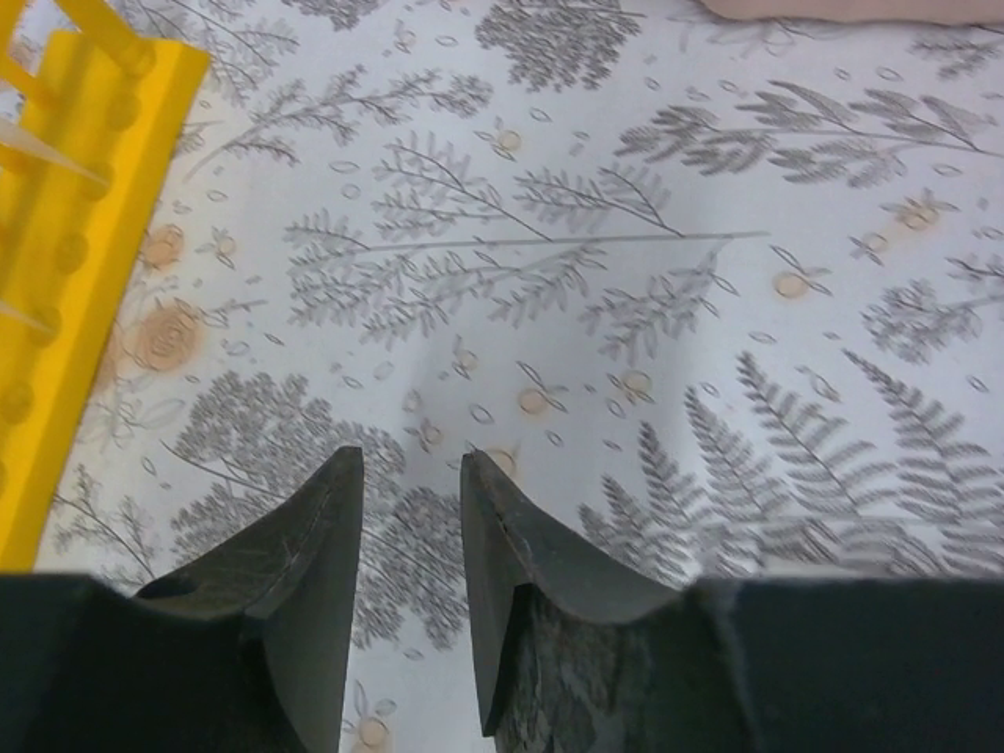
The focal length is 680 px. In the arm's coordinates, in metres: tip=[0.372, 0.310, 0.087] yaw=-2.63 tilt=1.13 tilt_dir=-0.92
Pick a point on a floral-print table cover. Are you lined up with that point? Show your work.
Floral-print table cover: at (636, 243)
Going straight down, the gripper lands at: (480, 493)
Offset right in the image ≈ 0.056 m
Offset up in the image ≈ 0.082 m
Image right, in the arm's axes = (cos(yaw), sin(yaw)) = (cos(-2.63), sin(-2.63)) = (-0.872, -0.490)
Image up, in the arm's axes = (-sin(yaw), cos(yaw)) = (0.490, -0.872)
Move = offset right × image right + offset up × image up = 0.056 × (-0.872, -0.490) + 0.082 × (0.490, -0.872) = (-0.009, -0.099) m
Goal = tip + move = (0.372, 0.310) + (-0.009, -0.099) = (0.363, 0.211) m
Length of the move = √((-0.009)² + (-0.099)²) = 0.099 m
Lined up (within 0.02 m)? 0.099 ≥ 0.02, so no
